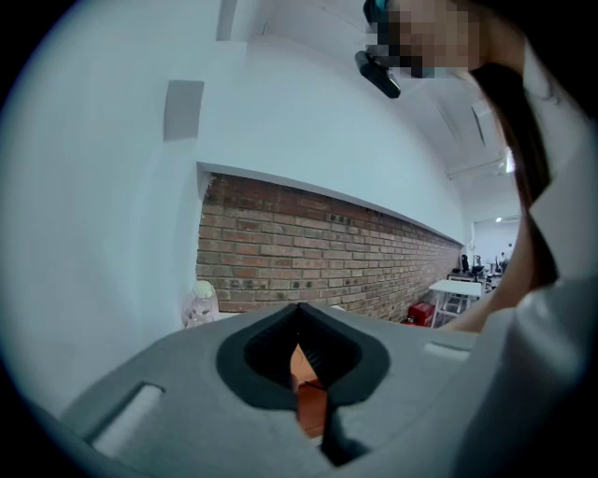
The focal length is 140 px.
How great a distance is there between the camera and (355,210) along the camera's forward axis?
3.093 ft

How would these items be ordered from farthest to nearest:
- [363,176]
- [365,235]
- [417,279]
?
[417,279]
[365,235]
[363,176]

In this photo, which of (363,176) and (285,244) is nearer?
(285,244)

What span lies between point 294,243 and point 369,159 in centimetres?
77.7

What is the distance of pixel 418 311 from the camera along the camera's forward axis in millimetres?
1189

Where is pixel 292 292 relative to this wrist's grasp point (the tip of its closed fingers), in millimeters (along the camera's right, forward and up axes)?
(-35, 634, -253)

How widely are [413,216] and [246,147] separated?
1394 millimetres

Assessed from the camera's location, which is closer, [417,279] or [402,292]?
[402,292]

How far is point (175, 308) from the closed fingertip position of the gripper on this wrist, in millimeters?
573

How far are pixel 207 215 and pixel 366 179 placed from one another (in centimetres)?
93.2

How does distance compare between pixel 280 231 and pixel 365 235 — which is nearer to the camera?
pixel 280 231

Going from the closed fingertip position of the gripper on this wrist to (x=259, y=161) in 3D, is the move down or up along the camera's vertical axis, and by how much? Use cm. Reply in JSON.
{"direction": "up", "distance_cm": 38.3}

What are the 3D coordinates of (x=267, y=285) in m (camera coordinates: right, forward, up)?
(-0.154, 0.694, -0.248)

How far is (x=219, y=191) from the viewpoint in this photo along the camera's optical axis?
62.1cm

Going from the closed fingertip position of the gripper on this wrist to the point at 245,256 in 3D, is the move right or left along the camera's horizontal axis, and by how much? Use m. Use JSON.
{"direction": "left", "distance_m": 0.264}

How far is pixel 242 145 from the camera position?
52.7cm

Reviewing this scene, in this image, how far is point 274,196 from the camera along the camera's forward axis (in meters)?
0.73

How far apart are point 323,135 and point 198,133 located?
24.91 inches

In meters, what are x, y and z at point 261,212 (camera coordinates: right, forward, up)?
(-0.186, 0.699, 0.126)

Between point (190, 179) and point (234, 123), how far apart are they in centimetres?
33.2

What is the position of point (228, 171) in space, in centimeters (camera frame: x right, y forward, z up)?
(-30.4, 55.1, 28.9)

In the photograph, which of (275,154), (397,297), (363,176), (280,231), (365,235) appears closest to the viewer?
(275,154)

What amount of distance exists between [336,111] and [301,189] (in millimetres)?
642

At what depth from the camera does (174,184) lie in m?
0.38

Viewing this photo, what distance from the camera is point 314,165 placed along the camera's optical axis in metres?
0.66

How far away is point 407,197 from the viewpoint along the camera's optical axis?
103.6cm

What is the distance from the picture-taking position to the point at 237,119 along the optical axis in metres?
0.51
